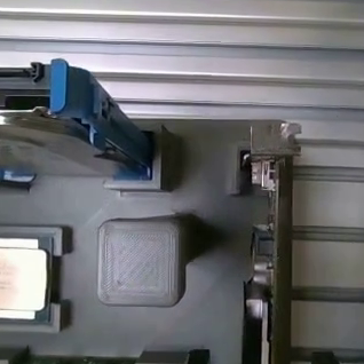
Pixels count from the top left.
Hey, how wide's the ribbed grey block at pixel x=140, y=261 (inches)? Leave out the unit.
1.2
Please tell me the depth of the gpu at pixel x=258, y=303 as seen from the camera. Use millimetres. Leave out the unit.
218
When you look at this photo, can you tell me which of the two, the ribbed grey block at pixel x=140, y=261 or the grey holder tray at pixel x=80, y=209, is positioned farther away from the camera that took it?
grey holder tray
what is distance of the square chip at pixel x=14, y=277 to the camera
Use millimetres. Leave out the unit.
276
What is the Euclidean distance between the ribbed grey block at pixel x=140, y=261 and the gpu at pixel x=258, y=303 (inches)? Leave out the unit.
3.4
